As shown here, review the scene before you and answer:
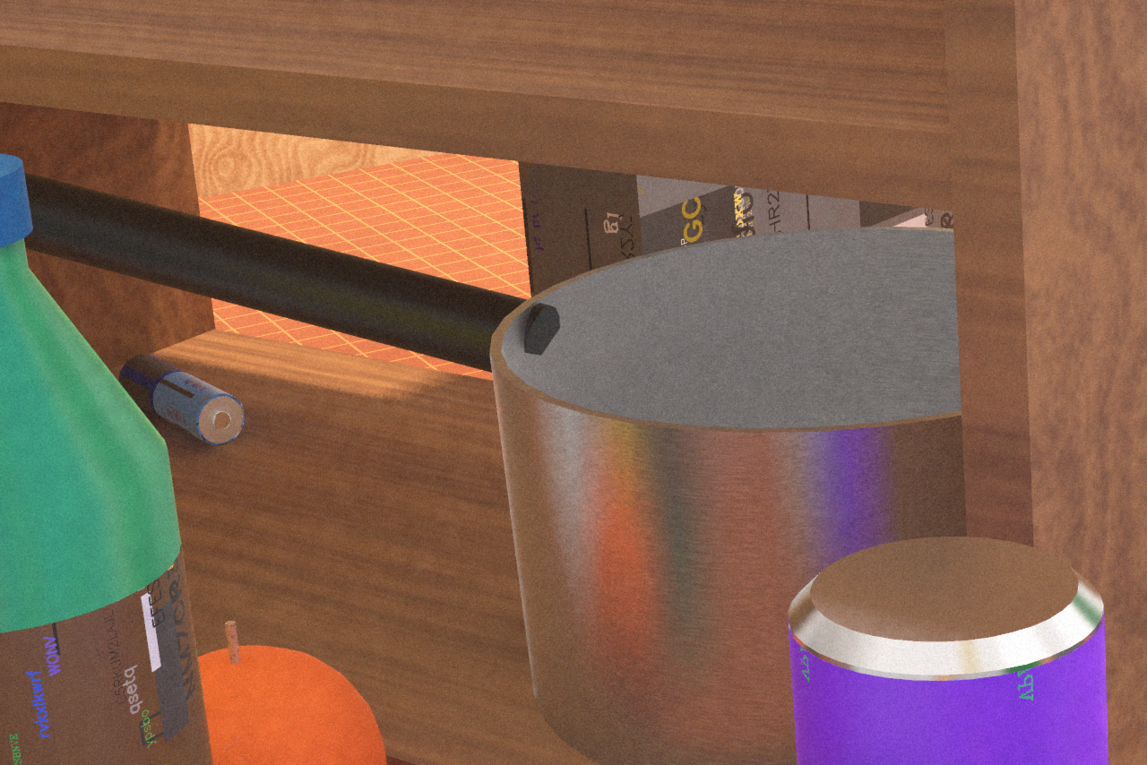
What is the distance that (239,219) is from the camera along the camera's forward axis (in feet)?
4.19

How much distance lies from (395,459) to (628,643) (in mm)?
262

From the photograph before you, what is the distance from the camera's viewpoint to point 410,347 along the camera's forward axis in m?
0.73

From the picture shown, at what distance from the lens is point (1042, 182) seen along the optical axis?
51.4 cm

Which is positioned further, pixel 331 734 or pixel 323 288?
pixel 323 288

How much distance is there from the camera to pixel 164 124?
3.345 ft

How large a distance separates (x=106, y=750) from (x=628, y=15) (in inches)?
9.31

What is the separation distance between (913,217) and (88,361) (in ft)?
1.82

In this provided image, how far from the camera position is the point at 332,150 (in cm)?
134.7

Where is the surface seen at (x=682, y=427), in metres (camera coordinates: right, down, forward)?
(0.025, 0.010, 0.612)

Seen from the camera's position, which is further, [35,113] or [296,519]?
[35,113]

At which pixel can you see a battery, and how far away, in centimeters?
(183, 399), 92.3 centimeters

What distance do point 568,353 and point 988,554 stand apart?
281mm

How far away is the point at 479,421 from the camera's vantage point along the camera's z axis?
36.26 inches

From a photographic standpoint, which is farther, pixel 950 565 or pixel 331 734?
pixel 331 734

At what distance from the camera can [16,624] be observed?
506 millimetres

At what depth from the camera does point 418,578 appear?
791 millimetres

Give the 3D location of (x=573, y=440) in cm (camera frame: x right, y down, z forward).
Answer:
(0.0, 1.4, 63.4)
